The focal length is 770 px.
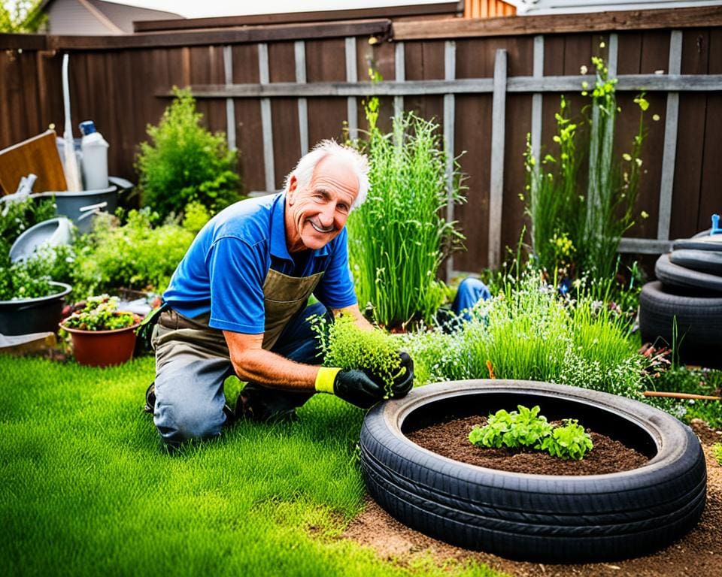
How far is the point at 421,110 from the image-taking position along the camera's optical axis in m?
6.42

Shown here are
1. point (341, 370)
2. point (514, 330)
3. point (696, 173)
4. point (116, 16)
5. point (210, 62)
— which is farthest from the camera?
point (116, 16)

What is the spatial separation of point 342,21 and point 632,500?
7.21 meters

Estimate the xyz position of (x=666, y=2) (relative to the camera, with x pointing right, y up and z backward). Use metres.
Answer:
(2.89, 2.71, -7.25)

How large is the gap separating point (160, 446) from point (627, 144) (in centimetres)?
409

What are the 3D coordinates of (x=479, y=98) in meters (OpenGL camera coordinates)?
(0.95, 1.52, -6.12)

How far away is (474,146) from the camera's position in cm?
623

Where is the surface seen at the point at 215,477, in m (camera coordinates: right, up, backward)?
(-0.55, -0.71, -2.89)

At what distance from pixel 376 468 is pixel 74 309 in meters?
2.84

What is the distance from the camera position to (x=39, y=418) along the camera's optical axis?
11.8ft

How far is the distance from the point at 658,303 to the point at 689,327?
209mm

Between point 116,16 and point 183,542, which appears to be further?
point 116,16

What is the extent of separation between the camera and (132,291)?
5.58 metres

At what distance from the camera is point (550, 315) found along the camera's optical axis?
12.7 ft

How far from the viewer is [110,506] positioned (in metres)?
2.66

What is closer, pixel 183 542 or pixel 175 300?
pixel 183 542

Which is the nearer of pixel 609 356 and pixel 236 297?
pixel 236 297

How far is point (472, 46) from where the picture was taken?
6.08m

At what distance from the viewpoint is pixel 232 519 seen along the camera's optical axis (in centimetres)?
260

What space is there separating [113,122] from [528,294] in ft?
19.4

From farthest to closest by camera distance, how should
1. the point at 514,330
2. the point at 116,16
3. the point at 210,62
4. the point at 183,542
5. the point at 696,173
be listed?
the point at 116,16 > the point at 210,62 > the point at 696,173 > the point at 514,330 > the point at 183,542

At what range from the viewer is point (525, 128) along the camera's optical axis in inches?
235

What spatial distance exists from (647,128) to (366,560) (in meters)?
4.28
